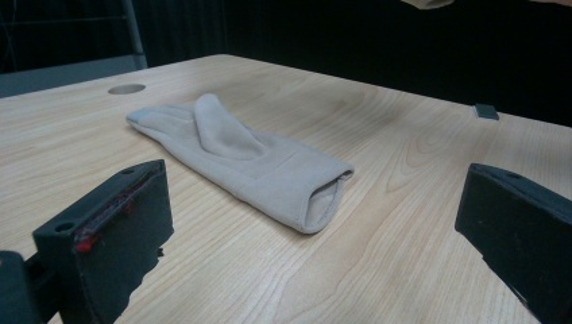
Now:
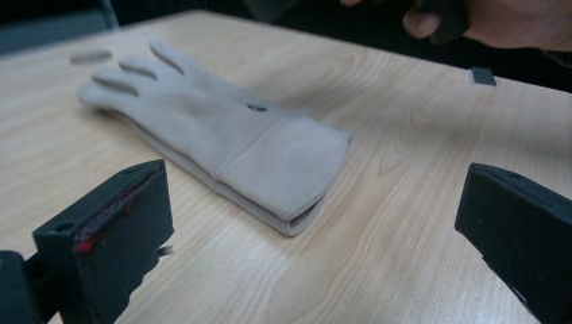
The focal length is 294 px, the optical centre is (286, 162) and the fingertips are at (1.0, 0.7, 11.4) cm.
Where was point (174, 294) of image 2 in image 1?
[195, 284]
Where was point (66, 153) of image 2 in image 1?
[103, 164]
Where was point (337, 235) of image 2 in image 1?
[347, 241]
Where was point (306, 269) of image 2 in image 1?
[317, 268]
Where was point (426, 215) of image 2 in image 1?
[431, 227]
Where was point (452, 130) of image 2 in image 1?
[457, 156]
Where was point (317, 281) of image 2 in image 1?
[327, 279]
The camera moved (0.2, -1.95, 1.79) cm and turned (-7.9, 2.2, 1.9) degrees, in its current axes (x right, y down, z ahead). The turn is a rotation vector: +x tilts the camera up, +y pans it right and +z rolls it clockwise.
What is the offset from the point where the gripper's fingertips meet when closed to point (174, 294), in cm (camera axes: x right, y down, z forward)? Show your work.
Same point in image 1: (195, 284)
Lens distortion: small
Without the rotation = (195, 284) rotated by (7.9, -2.2, -1.9) degrees = (190, 243)
Disparity in y = 243 − 294 = -51 px
Pixels from centre = 243 − 162 = 81 px
Depth = (focal length × move down − pixels from centre × move ahead) ÷ disparity = (294 × (-1.95) − 81 × 1.79) ÷ (-51) = (-573.3 − 144.99) ÷ (-51) = -718.29 ÷ (-51) = 14.1 cm
Right of the camera = (x − centre x) × depth ÷ focal length = (174 − 286) × 14.1 ÷ 294 = -5.4 cm
Down from the camera = (y − centre y) × depth ÷ focal length = (294 − 162) × 14.1 ÷ 294 = 6.3 cm
From the fingertips = (right, down, depth) − fingertips = (-5.4, 6.3, 14.1) − (1.0, 0.7, 11.4) = (-6.4, 5.6, 2.7) cm
Between the fingers? no
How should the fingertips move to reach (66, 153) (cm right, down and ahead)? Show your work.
Same point in image 1: (103, 164)
Lens distortion: small
Without the rotation = (103, 164) rotated by (7.9, -2.2, -1.9) degrees = (85, 129)
Disparity in y = 129 − 153 = -24 px
Pixels from centre = 129 − 162 = -33 px
Depth = (focal length × move down − pixels from centre × move ahead) ÷ disparity = (294 × (-1.95) − (-33) × 1.79) ÷ (-24) = (-573.3 − (-59.07)) ÷ (-24) = -514.23 ÷ (-24) = 21.4 cm
Right of the camera ≈ -16.2 cm
Down from the camera ≈ -0.7 cm
From the fingertips = (right, down, depth) − fingertips = (-16.2, -0.7, 21.4) − (1.0, 0.7, 11.4) = (-17.2, -1.4, 10.0) cm
Between the fingers? no
